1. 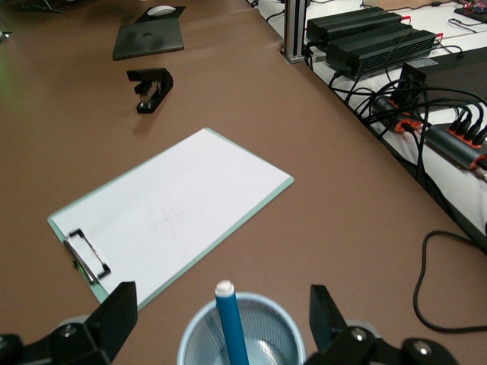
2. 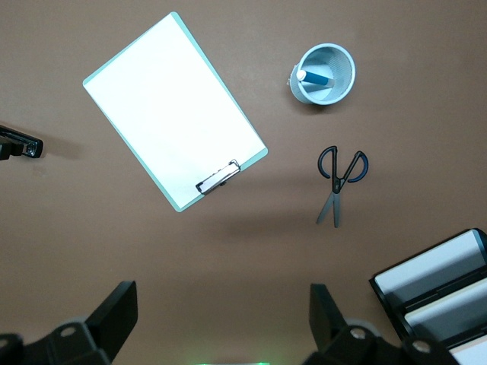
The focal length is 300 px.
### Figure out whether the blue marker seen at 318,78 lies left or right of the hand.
right

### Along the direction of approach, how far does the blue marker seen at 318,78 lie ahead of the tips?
about 0.337 m

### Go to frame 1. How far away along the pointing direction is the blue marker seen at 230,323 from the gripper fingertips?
about 0.051 m

